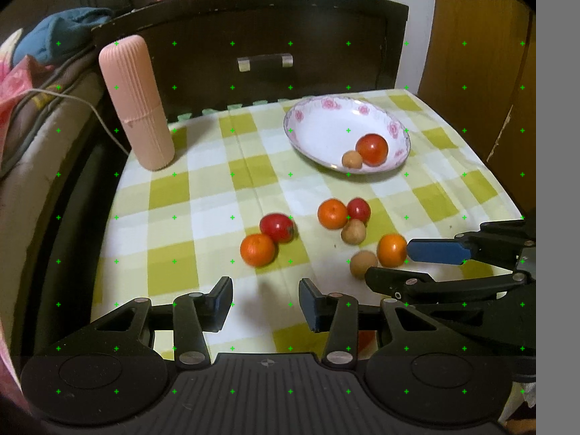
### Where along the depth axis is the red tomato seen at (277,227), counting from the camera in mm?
Depth: 236 mm.

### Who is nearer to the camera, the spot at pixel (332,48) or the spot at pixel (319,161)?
It looks like the spot at pixel (319,161) is nearer.

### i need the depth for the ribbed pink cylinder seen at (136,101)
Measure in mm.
Roughly 228 mm from the viewpoint.

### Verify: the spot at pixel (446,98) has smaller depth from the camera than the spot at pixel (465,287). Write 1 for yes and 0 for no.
0

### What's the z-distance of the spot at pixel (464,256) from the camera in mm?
About 134 mm.

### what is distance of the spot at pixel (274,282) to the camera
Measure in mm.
Depth: 230 mm.

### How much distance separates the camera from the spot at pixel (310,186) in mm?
The camera is 296 mm from the spot at pixel (310,186).

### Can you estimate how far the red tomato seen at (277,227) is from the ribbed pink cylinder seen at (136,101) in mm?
Just about 211 mm.

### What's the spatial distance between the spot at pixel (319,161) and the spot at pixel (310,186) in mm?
They're about 34 mm apart.

